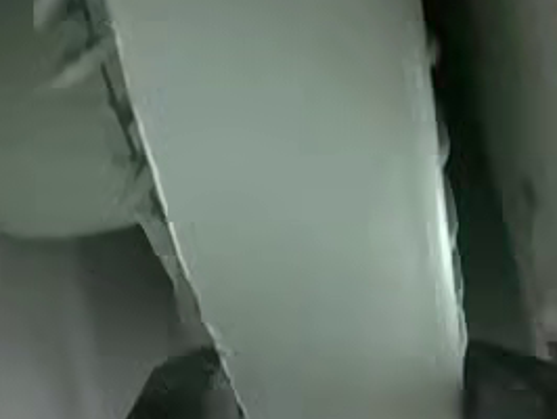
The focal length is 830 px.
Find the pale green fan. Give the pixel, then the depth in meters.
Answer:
(302, 135), 0.070 meters

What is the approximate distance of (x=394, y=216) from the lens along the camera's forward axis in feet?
0.239

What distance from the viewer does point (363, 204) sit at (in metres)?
0.072

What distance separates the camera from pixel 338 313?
3.07 inches

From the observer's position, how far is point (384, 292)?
77 mm

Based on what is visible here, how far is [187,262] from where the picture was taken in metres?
0.078

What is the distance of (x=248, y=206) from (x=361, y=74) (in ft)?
0.049

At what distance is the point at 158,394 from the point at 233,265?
14 mm

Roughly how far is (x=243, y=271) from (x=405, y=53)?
0.96 inches

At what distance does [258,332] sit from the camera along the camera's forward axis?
0.080 meters

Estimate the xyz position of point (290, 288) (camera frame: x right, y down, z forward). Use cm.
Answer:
(0.1, 0.7, 7.7)

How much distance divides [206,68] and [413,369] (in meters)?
0.036

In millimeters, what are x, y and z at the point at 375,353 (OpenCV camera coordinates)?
(10, 14, 81)

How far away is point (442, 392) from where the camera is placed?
8.3cm

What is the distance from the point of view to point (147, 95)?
0.070m
